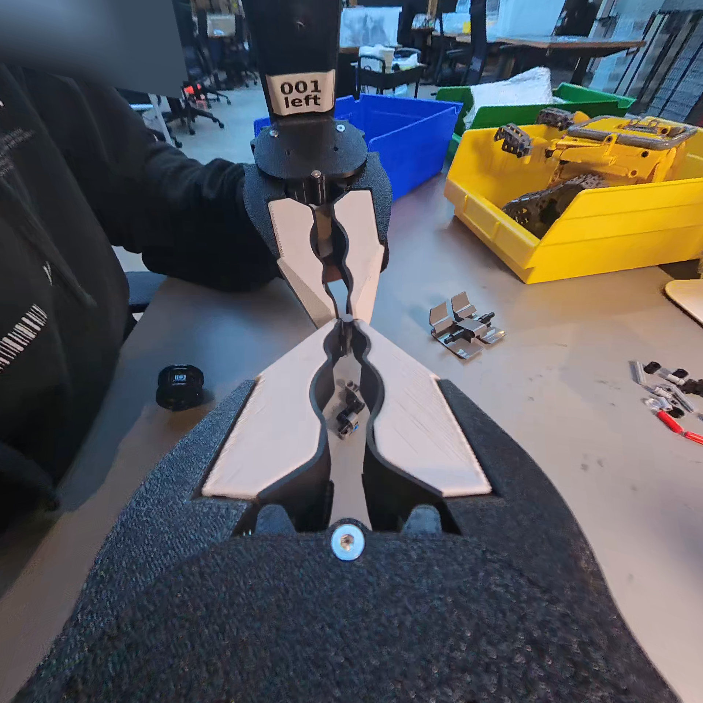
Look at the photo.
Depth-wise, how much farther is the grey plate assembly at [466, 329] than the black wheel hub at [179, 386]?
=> 2.2in
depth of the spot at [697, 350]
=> 10.2in
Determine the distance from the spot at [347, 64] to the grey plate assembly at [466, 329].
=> 109.9in
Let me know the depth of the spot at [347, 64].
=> 84.2in
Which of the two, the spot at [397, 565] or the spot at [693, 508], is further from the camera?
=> the spot at [693, 508]
